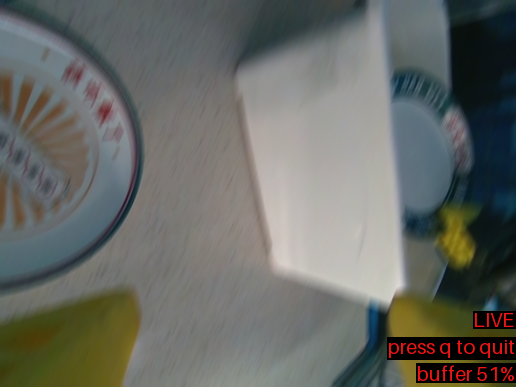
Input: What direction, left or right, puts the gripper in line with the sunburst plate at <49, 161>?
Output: left
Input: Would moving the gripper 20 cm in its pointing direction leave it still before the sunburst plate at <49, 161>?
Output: no
